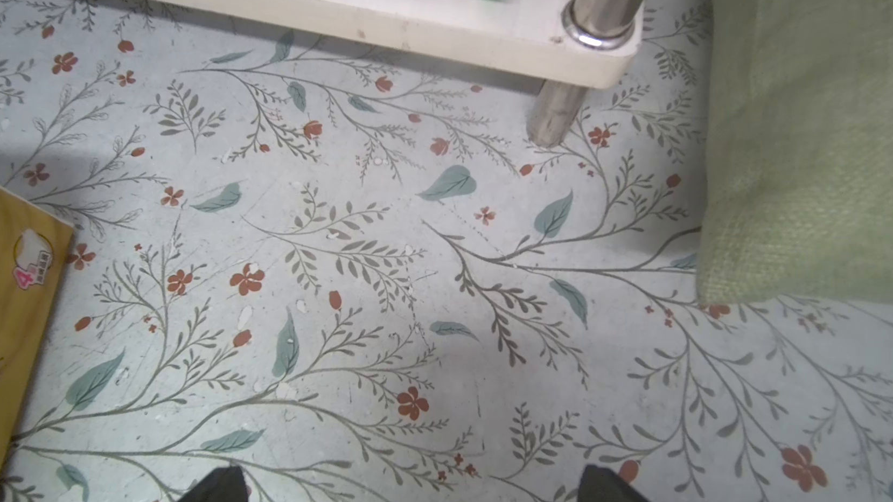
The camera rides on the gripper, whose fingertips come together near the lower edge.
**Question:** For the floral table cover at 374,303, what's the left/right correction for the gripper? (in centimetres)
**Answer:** Left: 2.0 cm.

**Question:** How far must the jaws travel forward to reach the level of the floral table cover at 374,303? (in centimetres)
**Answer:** 10.4 cm.

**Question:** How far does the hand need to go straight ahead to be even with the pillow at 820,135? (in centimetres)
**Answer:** 6.4 cm.

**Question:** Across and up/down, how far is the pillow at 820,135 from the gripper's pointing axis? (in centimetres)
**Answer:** Right: 13.2 cm; up: 7.6 cm.

